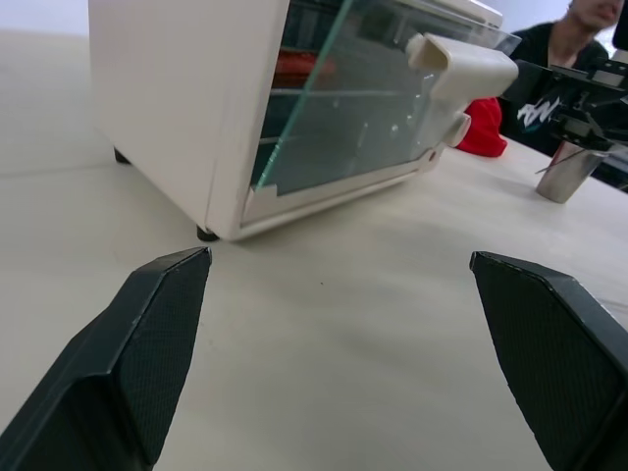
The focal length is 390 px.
Operator: What distance separates the spot at pixel (164, 340) from the camera? Round it.
Robot: 3 in.
Operator: Camera distance of the spot at pixel (530, 387)? Round it.
Robot: 3 in.
Operator: What distance separates the spot at pixel (163, 243) from the camera? Round it.
Robot: 10 in.
Operator: Which would the camera see as farther away: the spot at pixel (146, 310) or the spot at pixel (241, 226)?
Robot: The spot at pixel (241, 226).
Operator: If I'm looking through this camera, how far away is the spot at pixel (231, 197)? Round it.
Robot: 9 in.
Operator: i need the depth for the spot at pixel (557, 405)
Round it.
Robot: 3 in.
Operator: What's the distance between the spot at pixel (557, 405) and the spot at pixel (241, 226)? Round it.
Robot: 8 in.
